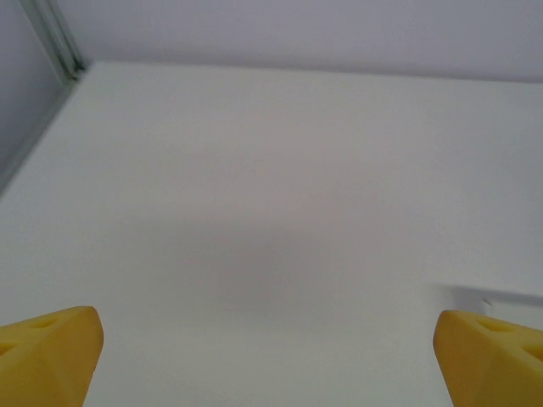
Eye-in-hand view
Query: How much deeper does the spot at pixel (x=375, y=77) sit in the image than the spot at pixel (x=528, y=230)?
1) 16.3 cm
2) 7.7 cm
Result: 1) 16.3 cm
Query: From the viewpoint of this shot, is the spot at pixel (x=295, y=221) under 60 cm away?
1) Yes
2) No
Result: 1) Yes
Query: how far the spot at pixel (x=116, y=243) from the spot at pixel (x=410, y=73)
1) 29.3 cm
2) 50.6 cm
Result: 2) 50.6 cm
